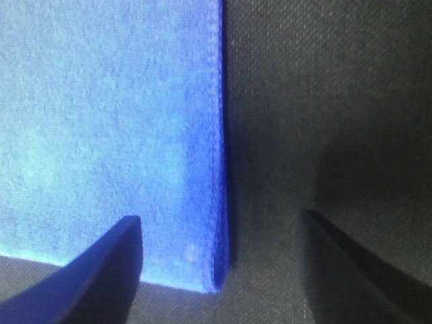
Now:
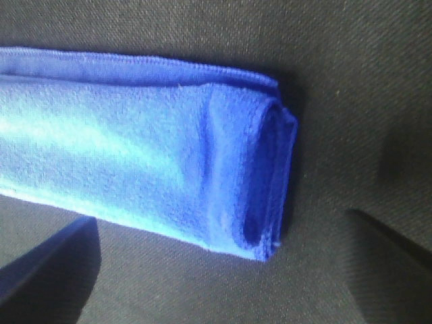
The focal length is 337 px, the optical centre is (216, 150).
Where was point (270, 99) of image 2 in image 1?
moved
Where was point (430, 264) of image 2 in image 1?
on the gripper
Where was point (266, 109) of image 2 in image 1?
moved
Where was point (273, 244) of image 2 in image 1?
moved
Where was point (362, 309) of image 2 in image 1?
on the gripper
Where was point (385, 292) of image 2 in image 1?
on the gripper
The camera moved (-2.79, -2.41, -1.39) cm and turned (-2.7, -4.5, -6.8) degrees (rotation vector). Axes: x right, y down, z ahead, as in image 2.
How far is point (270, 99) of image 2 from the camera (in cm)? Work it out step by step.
Same point in image 1: it moved, so can't triangulate
Depth by eye ≈ 13.6 cm
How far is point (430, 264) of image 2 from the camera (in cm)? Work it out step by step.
Same point in image 1: it moves with the camera, so can't triangulate
Depth by eye ≈ 8.1 cm
